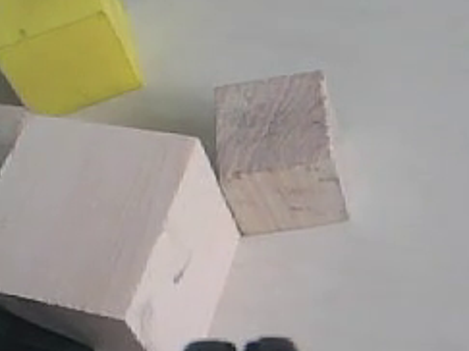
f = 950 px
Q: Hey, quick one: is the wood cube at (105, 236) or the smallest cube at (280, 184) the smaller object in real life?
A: The smallest cube.
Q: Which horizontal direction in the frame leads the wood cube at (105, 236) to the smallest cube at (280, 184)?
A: Right.
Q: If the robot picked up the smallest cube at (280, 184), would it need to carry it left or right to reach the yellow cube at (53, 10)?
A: Left.
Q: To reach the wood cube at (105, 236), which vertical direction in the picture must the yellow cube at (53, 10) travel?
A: Down.
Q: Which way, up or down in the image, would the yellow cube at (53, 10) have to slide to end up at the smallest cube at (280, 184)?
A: Down.
